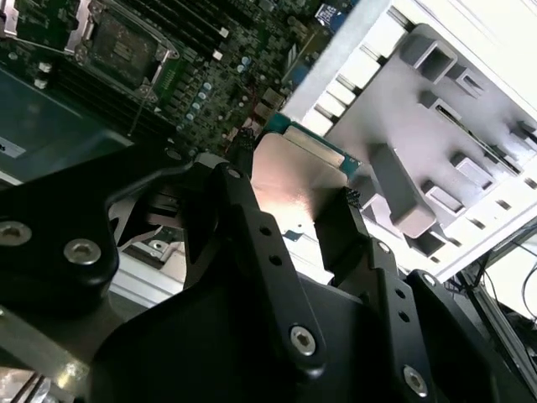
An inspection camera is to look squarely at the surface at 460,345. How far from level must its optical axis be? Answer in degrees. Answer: 3°
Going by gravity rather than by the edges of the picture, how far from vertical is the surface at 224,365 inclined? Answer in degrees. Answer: 3°
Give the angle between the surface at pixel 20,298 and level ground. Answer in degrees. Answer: 9°
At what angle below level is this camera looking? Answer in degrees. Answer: 57°
